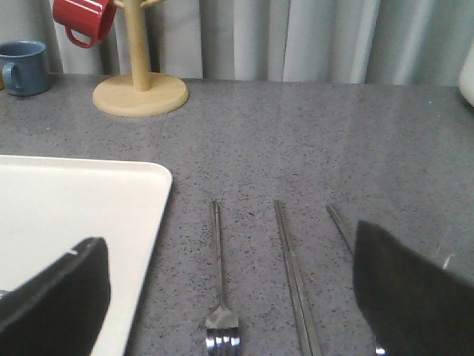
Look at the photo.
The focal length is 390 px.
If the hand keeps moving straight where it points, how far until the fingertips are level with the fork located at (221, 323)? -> Around 13.4cm.
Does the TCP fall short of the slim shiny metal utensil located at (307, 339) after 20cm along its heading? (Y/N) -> N.
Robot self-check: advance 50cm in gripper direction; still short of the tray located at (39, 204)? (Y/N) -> N.
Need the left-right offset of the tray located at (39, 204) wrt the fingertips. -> Left 19.6cm.
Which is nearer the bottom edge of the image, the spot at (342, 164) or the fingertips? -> The fingertips.
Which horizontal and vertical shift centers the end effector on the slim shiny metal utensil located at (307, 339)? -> Right 5.5cm; down 15.7cm.
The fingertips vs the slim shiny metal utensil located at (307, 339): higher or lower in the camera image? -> Higher.
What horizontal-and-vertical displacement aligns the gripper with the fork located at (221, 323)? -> Left 0.8cm; down 15.0cm.
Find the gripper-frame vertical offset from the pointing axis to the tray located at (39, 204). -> Down 11.7cm.
